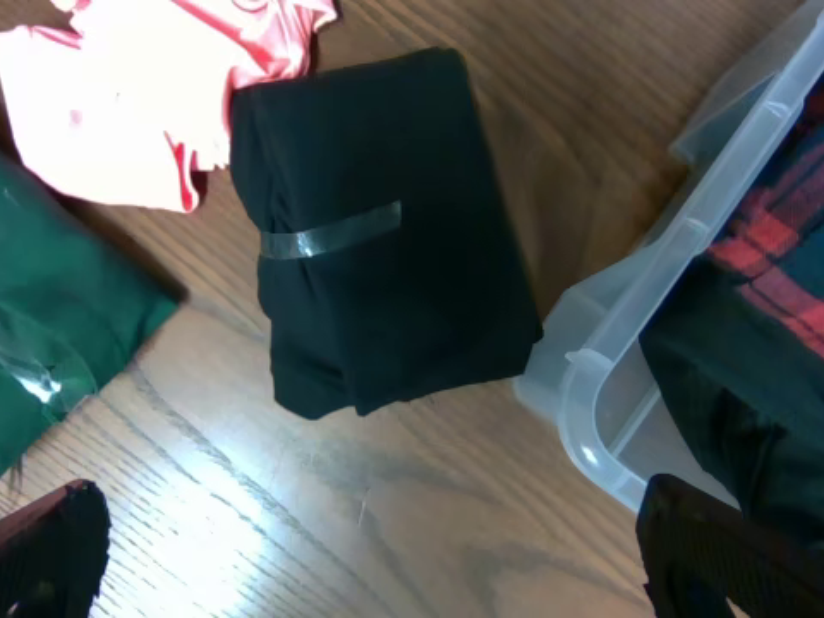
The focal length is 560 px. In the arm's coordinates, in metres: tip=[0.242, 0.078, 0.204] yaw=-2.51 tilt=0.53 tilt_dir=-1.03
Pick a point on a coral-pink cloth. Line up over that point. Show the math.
Coral-pink cloth: at (119, 86)
Spot straight below the gripper: (339, 404)
Error right in the image ≈ -0.115 m
Error up in the image ≈ 0.162 m
Image right, in the arm's axes = (cos(yaw), sin(yaw)) = (cos(-2.51), sin(-2.51)) = (-0.807, -0.590)
Image up, in the arm's axes = (-sin(yaw), cos(yaw)) = (0.590, -0.807)
Move = error right × image right + error up × image up = -0.115 × (-0.807, -0.590) + 0.162 × (0.590, -0.807) = (0.188, -0.063) m
New position = tip + move = (0.242, 0.078) + (0.188, -0.063) = (0.430, 0.015) m
Distance to move = √(0.188² + (-0.063)²) = 0.198 m
Lined up before the move (within 0.02 m)? 0.198 ≥ 0.02, so no
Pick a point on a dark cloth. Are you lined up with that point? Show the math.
Dark cloth: at (400, 311)
Spot straight below the gripper: (339, 404)
Error right in the image ≈ 0.029 m
Error up in the image ≈ 0.045 m
Image right, in the arm's axes = (cos(yaw), sin(yaw)) = (cos(-2.51), sin(-2.51)) = (-0.807, -0.590)
Image up, in the arm's axes = (-sin(yaw), cos(yaw)) = (0.590, -0.807)
Move = error right × image right + error up × image up = 0.029 × (-0.807, -0.590) + 0.045 × (0.590, -0.807) = (0.003, -0.053) m
New position = tip + move = (0.242, 0.078) + (0.003, -0.053) = (0.245, 0.025) m
Distance to move = √(0.003² + (-0.053)²) = 0.053 m
Lined up (within 0.02 m)? 0.053 ≥ 0.02, so no
